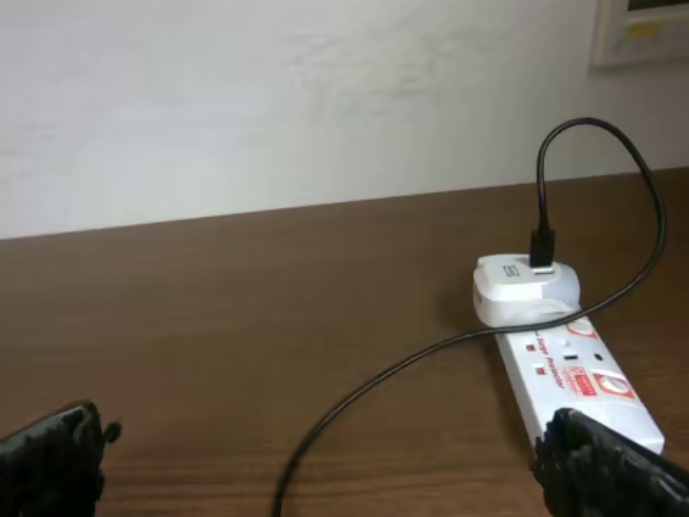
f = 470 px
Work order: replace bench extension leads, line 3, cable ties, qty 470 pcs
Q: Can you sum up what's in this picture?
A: A white power strip with a USB adapter and a black cable plugged in sits on a brown surface against a pale wall, with dark gripper fingers at the bottom corners.
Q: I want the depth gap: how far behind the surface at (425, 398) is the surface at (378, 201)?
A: 29.8cm.
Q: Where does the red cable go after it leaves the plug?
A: The cable is actually black, and it loops up and around, then runs across the surface to the bottom edge of the photo.
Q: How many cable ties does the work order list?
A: 470 pcs
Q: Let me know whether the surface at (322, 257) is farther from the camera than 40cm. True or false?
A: True.
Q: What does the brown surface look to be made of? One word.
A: Wood
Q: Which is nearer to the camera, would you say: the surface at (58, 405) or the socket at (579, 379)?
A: The socket at (579, 379).
